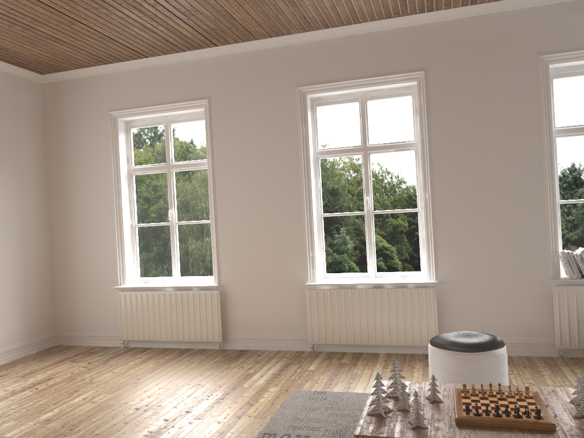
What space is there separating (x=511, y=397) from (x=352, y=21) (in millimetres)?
3501

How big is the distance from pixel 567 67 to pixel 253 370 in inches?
151

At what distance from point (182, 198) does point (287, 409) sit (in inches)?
113

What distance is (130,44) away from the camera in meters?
4.93

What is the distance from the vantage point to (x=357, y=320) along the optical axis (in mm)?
4763

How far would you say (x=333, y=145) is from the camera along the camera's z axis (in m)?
5.09

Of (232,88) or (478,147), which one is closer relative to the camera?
(478,147)

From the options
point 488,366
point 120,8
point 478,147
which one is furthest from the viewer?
point 478,147

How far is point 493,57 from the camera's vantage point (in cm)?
446

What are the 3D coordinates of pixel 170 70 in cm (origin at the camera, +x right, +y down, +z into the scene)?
(-129, -158, 537)

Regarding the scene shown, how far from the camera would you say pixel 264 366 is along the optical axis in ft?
14.9

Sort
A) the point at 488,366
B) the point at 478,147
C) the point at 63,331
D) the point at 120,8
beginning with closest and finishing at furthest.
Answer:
1. the point at 488,366
2. the point at 120,8
3. the point at 478,147
4. the point at 63,331

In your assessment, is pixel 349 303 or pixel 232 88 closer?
pixel 349 303

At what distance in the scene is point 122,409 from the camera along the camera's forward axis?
3.64 m

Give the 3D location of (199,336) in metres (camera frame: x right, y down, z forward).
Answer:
(-0.96, 1.21, 5.24)

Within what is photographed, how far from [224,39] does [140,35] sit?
31.2 inches

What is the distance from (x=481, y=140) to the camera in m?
4.50

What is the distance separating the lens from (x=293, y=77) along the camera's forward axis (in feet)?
16.4

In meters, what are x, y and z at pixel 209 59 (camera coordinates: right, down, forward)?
(-0.86, -1.65, 5.24)

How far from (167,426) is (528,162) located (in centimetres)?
358

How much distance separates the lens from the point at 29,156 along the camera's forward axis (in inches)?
221

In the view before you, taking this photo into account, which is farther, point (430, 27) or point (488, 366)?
point (430, 27)

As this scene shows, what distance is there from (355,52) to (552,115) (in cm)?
186
